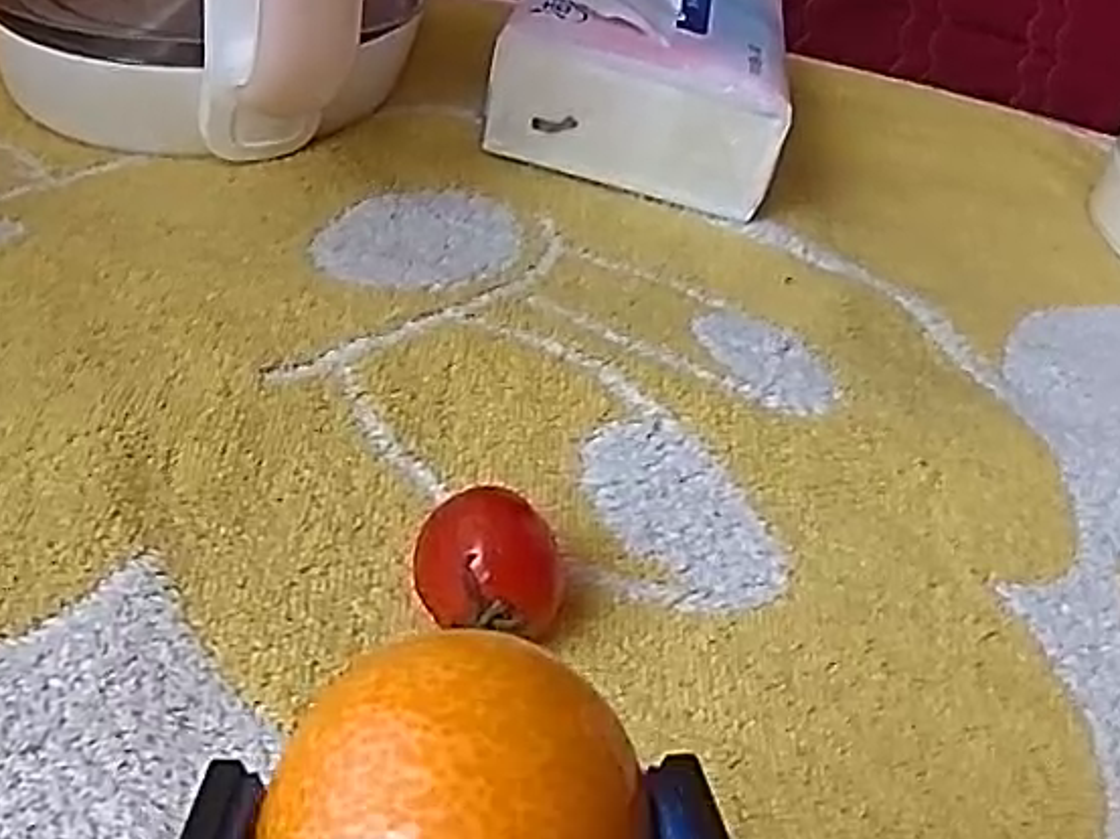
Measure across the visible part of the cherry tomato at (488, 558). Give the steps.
Physical span ≈ 2.7 cm
Endpoints: (416, 548), (562, 569)
Span in pixels = √((562 − 416)² + (569 − 548)²) = 148 px
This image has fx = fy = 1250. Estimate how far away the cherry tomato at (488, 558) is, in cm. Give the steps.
Depth = focal length × physical span / span in pixels = 1250 × 2.7 / 148 = 22.8 cm
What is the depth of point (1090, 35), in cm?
84.8
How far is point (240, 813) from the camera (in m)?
0.111
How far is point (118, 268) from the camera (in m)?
0.305
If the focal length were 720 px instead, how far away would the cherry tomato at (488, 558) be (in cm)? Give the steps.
Depth = focal length × physical span / span in pixels = 720 × 2.7 / 148 = 13.1 cm
